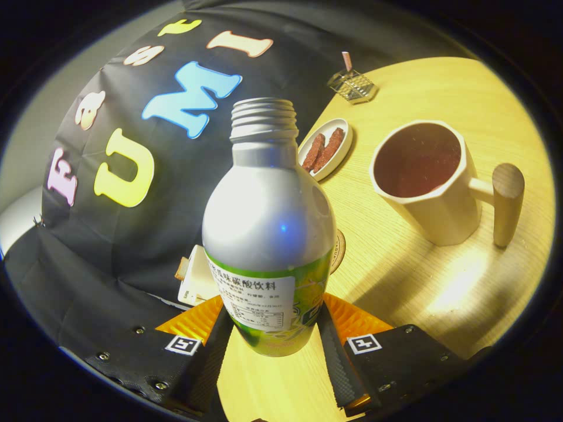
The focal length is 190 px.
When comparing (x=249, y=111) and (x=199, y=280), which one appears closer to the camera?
(x=249, y=111)

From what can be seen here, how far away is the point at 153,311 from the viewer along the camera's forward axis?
61.5 cm

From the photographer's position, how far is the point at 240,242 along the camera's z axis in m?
0.07

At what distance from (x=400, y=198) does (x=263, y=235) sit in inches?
3.42

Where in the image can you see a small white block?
(197,281)

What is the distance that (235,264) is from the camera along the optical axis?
2.83 inches

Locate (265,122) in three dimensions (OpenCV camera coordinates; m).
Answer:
(-0.006, -0.041, 0.069)

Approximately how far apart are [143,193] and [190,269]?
0.43m

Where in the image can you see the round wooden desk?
(440,293)

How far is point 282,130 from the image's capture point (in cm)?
7.1

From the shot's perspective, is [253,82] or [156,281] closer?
[253,82]

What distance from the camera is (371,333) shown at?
0.07 metres

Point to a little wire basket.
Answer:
(352, 85)

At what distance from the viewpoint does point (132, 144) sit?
1.707 feet

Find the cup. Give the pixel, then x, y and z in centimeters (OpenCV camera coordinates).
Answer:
(431, 184), at (16.9, -3.6, 16.5)

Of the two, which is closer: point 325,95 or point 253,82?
point 253,82

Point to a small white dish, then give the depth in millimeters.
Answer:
(342,153), 370 millimeters

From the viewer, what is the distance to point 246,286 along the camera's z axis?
7.7cm

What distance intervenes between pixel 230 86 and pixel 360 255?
0.75 metres

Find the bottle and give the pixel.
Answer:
[270, 228]

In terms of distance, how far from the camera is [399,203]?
101 millimetres

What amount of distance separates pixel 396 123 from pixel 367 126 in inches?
3.51

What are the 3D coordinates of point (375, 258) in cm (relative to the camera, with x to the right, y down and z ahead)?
(11.7, 6.7, 21.3)
